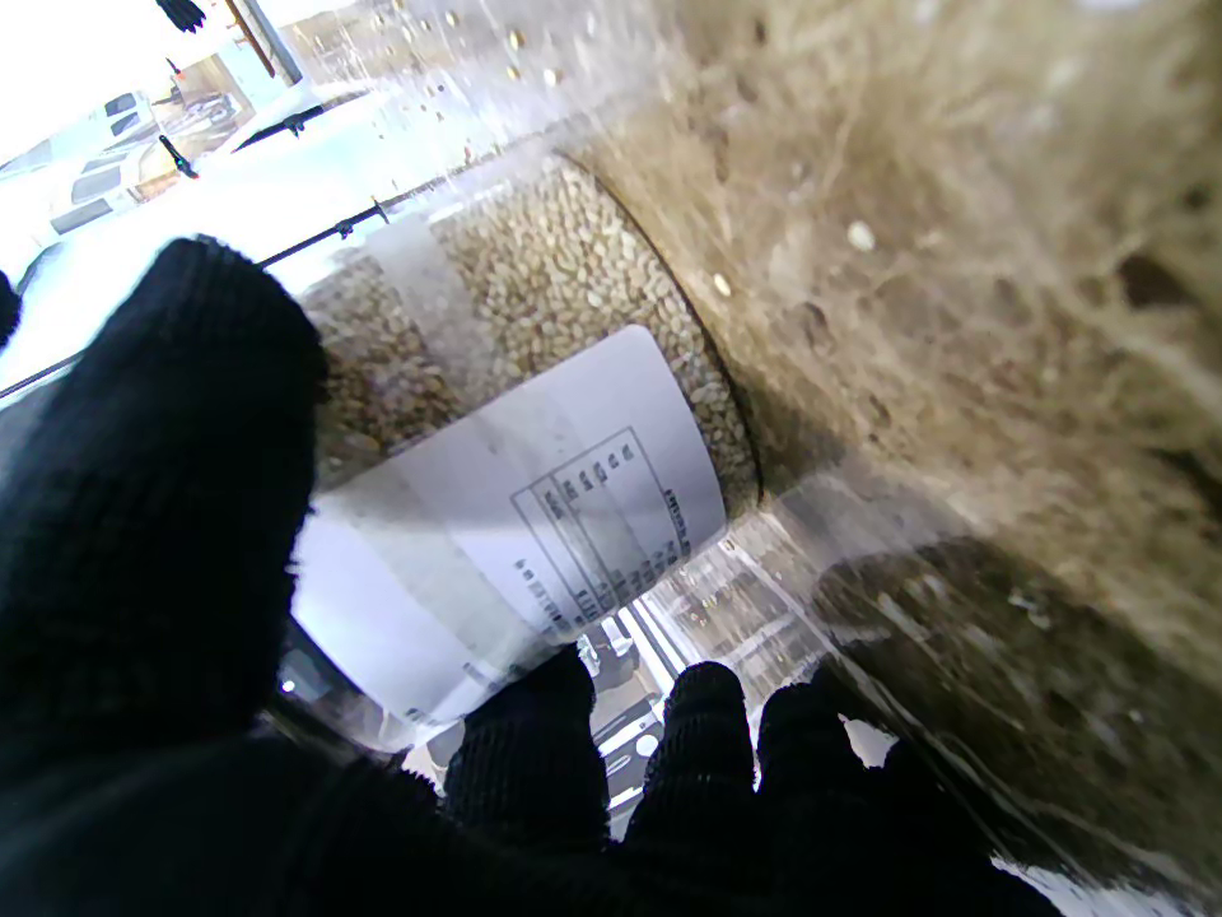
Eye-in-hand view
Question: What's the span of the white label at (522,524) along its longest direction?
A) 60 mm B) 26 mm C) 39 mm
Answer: A

